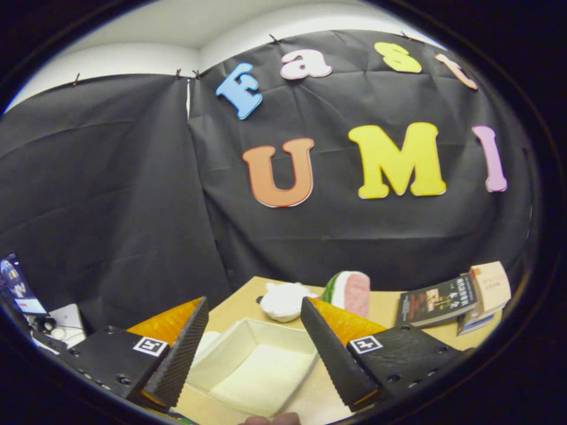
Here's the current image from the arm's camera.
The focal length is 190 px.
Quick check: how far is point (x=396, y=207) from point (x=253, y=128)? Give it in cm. 73.9 cm
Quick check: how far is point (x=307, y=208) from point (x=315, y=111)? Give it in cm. 47.6 cm
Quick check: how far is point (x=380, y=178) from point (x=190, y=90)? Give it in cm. 127.1 cm
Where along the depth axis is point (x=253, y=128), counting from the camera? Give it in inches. 32.4 in
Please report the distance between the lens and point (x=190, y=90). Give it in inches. 35.2 in
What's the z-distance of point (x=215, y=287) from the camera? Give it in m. 0.993 m
